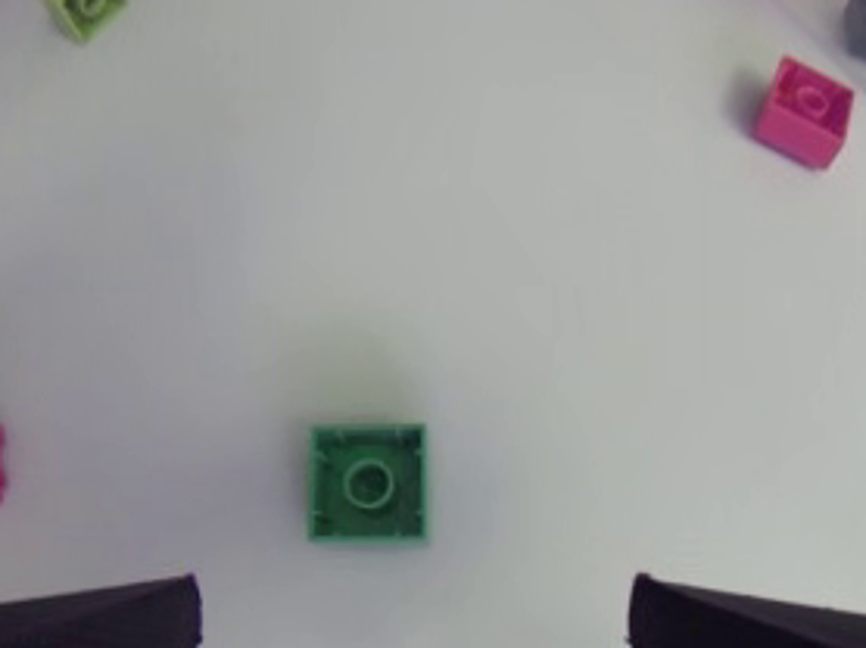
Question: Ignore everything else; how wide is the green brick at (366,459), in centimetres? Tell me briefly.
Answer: About 3.2 centimeters.

